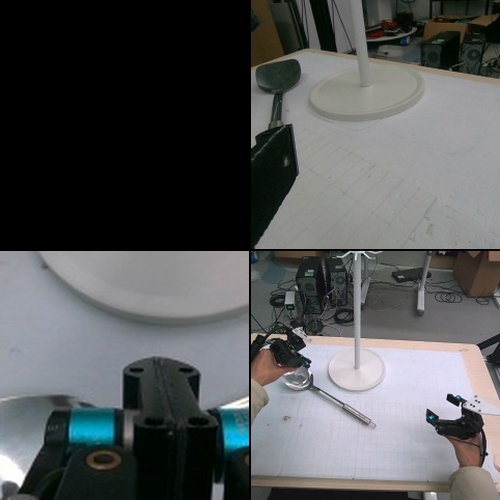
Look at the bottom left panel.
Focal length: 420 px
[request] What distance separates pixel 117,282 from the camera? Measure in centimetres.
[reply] It's 24.7 cm away.
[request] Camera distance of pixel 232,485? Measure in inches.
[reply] It's roughly 2.7 in from the lens.
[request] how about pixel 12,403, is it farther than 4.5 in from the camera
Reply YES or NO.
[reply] YES
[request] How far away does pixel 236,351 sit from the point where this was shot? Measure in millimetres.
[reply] Roughly 240 mm.
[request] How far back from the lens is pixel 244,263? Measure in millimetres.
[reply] About 237 mm from the camera.
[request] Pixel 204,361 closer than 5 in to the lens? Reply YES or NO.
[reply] NO
